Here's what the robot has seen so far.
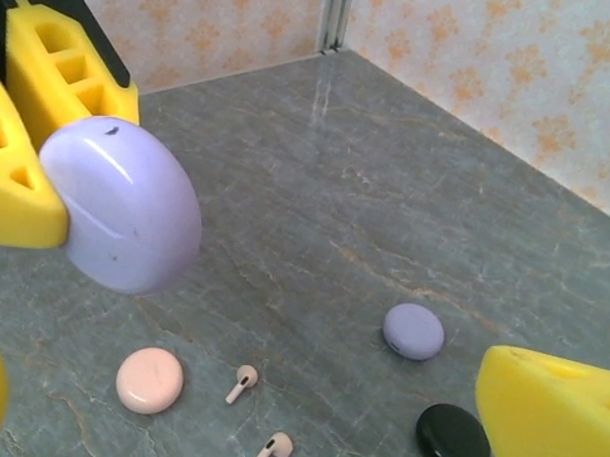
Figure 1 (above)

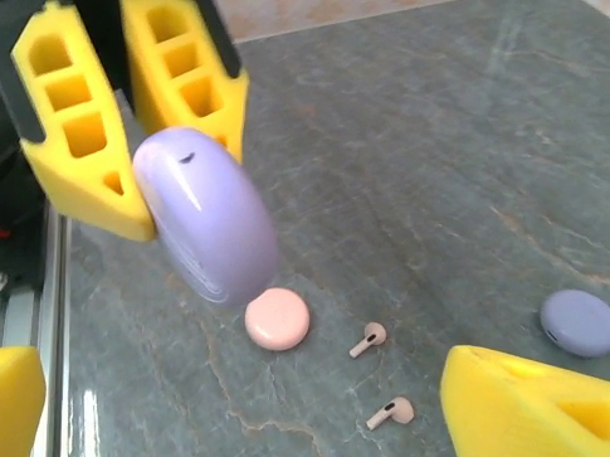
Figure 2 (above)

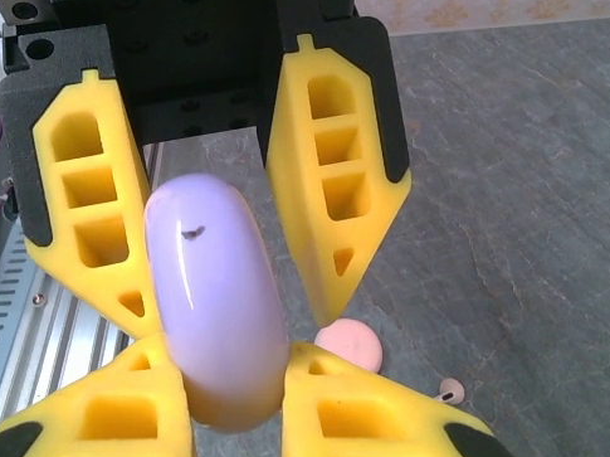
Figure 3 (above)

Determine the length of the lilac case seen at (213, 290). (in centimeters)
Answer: 4.3
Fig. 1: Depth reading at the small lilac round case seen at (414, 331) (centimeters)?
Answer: 40.4
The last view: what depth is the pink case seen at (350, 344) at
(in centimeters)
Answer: 35.5
